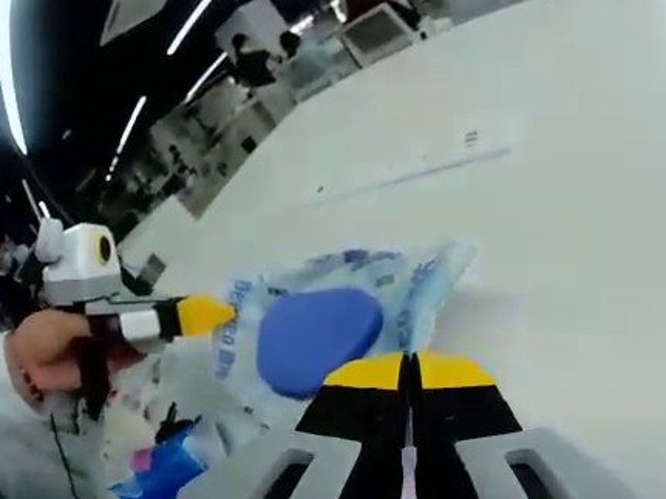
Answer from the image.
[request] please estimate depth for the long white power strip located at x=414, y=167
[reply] About 301 mm
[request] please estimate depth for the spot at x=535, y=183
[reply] About 188 mm
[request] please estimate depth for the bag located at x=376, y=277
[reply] About 187 mm
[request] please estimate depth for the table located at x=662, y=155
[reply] About 119 mm
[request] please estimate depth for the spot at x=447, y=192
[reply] About 245 mm
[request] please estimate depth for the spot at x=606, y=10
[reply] About 255 mm
